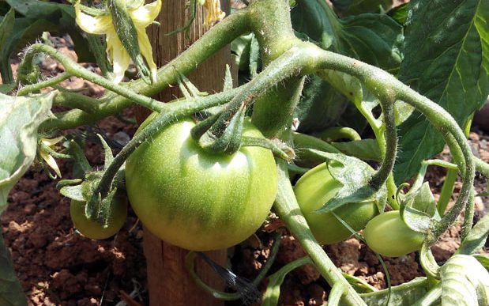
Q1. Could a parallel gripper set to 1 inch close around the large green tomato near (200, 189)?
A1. no

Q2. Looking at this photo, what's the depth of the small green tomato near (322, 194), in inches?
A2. 16.5 inches

